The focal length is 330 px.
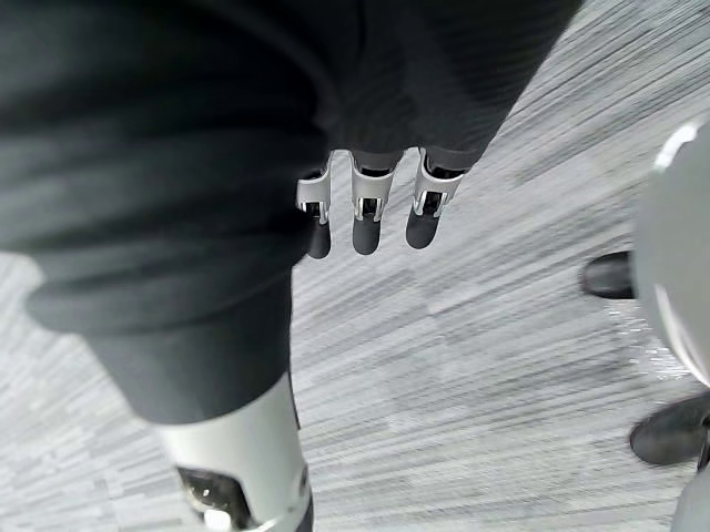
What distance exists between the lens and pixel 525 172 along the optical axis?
536 millimetres

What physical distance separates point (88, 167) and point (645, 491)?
2.341ft

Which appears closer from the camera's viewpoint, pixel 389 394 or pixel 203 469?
pixel 203 469

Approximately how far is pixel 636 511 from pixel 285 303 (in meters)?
0.690

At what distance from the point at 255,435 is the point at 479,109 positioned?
8.9 cm

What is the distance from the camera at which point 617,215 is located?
1.590 ft

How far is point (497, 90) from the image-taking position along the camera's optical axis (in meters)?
0.076

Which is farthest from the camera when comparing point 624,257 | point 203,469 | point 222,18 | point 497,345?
point 497,345

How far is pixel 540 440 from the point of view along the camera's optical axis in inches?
21.62

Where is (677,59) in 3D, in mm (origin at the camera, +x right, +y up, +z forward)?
(451, 303, 446)

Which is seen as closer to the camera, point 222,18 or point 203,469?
point 222,18

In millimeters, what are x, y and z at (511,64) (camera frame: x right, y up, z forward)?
(34, 45, 70)

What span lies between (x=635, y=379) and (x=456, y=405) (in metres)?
0.264

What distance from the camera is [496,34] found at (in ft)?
0.202

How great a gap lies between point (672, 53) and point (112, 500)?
1.906m

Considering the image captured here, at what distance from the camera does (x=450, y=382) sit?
0.613 metres

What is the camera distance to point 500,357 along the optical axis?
1.873 ft

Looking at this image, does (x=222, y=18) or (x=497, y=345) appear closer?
(x=222, y=18)

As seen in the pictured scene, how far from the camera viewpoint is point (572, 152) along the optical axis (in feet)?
1.663

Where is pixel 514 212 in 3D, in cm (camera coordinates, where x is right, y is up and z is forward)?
(27.0, 11.0, 54.7)

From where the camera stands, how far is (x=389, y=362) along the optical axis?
26.36 inches

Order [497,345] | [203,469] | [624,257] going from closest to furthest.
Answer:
[203,469] → [624,257] → [497,345]

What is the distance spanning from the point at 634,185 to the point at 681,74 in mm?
158
